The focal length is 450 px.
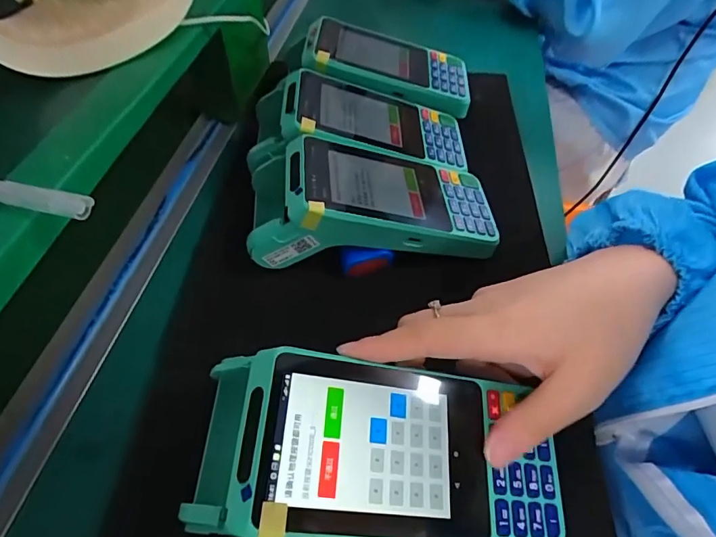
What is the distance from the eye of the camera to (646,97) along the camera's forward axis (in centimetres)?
69.3

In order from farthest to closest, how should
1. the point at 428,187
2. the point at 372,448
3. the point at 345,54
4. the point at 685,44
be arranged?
the point at 685,44, the point at 345,54, the point at 428,187, the point at 372,448

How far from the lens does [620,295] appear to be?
0.22 m

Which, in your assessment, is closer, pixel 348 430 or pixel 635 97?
pixel 348 430

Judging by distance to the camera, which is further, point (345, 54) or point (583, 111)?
point (583, 111)

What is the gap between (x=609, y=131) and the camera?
73.2cm

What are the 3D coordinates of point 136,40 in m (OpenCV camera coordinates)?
(-0.152, -0.156, 0.308)

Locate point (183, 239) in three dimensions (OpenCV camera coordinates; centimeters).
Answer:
(-13.1, -2.2, 33.7)

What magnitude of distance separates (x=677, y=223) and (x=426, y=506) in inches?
7.35

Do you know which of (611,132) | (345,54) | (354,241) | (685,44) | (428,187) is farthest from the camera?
(611,132)

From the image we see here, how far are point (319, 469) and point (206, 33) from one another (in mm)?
312

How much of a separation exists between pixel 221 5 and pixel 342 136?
22.5 centimetres

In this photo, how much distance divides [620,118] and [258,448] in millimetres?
772

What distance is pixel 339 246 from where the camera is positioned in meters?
0.29

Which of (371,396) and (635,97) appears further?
(635,97)

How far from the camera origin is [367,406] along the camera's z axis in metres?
0.20

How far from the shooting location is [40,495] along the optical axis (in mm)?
243

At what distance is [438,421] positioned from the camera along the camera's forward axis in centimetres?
21.1

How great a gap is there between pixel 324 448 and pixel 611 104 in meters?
0.74

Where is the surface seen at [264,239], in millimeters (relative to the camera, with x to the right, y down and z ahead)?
(-59, -19, 284)

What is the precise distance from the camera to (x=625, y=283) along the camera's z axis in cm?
22.0

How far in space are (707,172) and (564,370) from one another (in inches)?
9.94

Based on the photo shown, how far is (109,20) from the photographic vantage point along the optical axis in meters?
0.29
